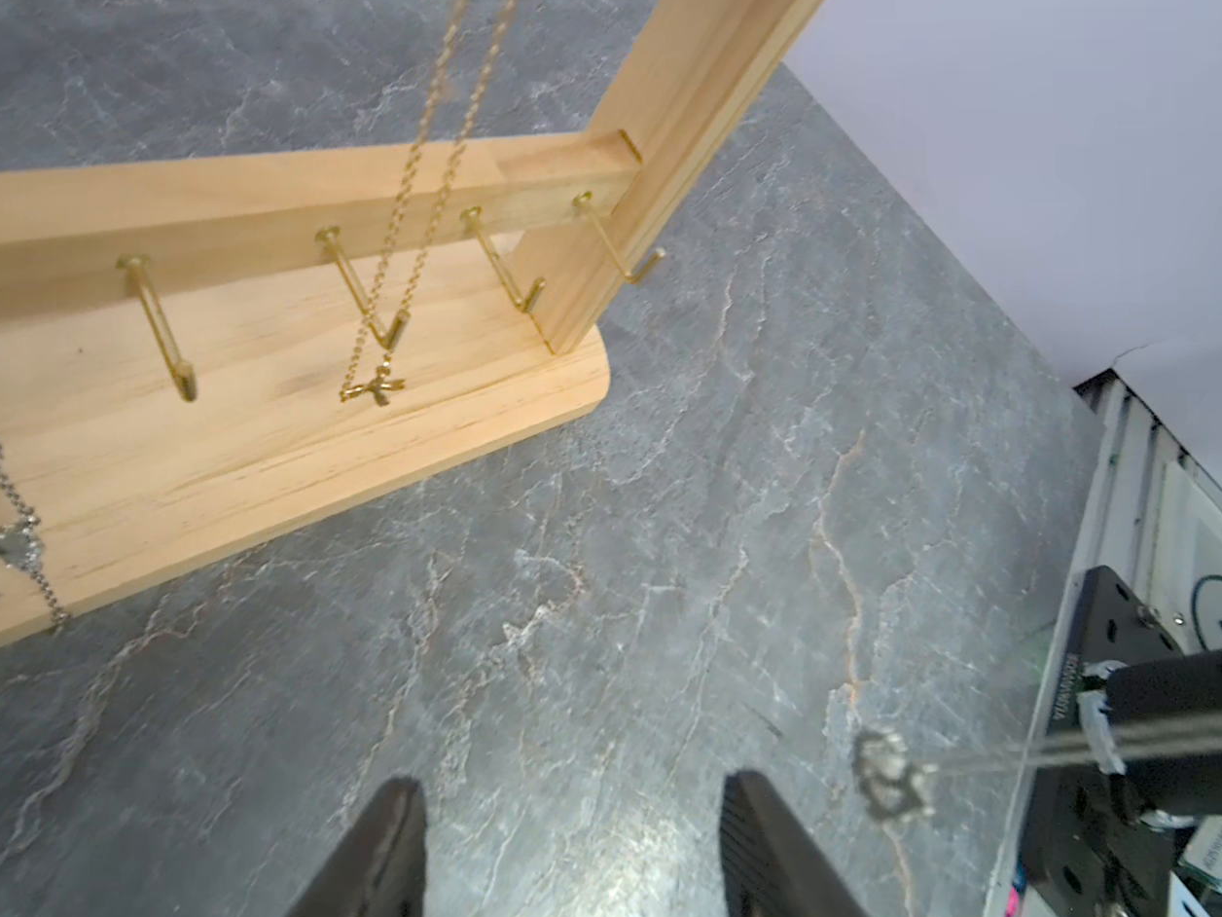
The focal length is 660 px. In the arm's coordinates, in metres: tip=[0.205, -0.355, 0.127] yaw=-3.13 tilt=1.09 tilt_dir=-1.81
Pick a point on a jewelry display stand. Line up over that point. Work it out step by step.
Jewelry display stand: at (226, 469)
Where the gripper would land: (393, 845)
Gap right in the image ≈ -0.064 m
Gap up in the image ≈ 0.089 m
Image right, in the arm's axes = (cos(yaw), sin(yaw)) = (cos(-3.13), sin(-3.13)) = (-1.000, -0.012)
Image up, in the arm's axes = (-sin(yaw), cos(yaw)) = (0.012, -1.000)
Move = gap right × image right + gap up × image up = -0.064 × (-1.000, -0.012) + 0.089 × (0.012, -1.000) = (0.065, -0.088) m
Target = tip + move = (0.205, -0.355) + (0.065, -0.088) = (0.270, -0.443) m
Length of the move = √(0.065² + (-0.088)²) = 0.109 m
Lined up before the move (within 0.02 m)? 0.109 ≥ 0.02, so no
